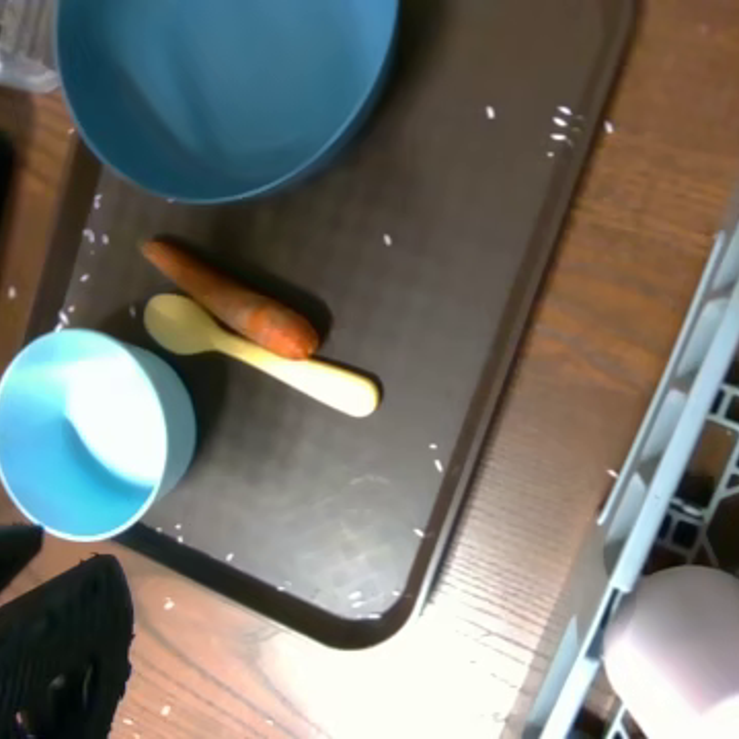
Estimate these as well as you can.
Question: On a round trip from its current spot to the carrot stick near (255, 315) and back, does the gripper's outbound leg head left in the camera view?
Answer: Yes

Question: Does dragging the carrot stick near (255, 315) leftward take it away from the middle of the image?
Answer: Yes

